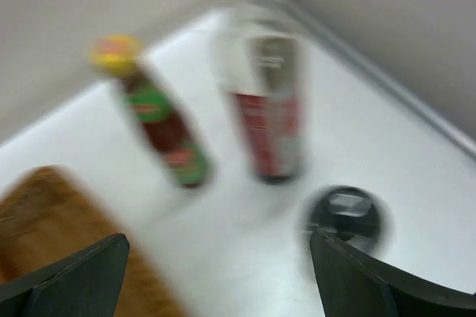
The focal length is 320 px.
Projected onto the approach axis, the distance from the fingertips to the red sauce bottle @ (160, 121) comes to 152 millimetres.
Projected onto the approach axis, the distance from the fingertips to the wicker tray @ (43, 221) comes to 161 millimetres.
To line up with the red sauce bottle @ (160, 121), the gripper must shift left.
